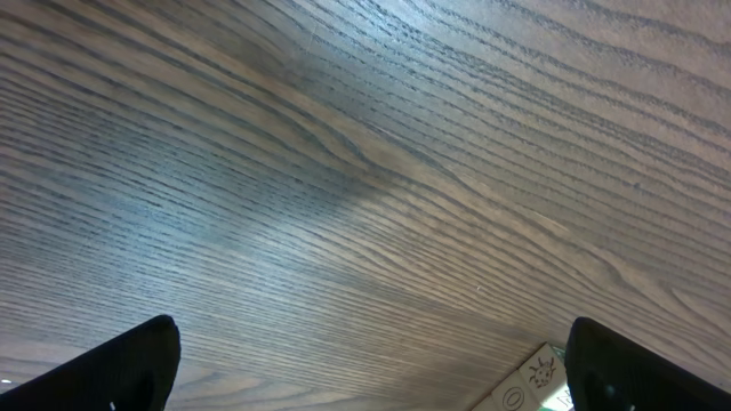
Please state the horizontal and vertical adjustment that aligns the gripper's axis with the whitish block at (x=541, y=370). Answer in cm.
12.1cm right; 14.2cm down.
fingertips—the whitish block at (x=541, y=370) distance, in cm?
About 21.6cm.
